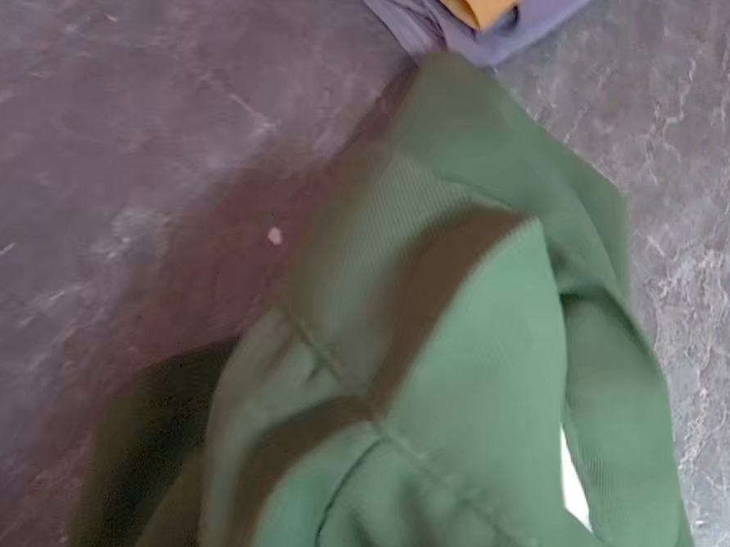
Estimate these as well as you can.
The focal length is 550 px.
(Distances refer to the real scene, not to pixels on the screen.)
range the point at (667, 428) to the point at (660, 214): 11 centimeters
camera-to-point at (382, 95) distance: 28 centimeters
the point at (368, 139) depth: 27 centimeters
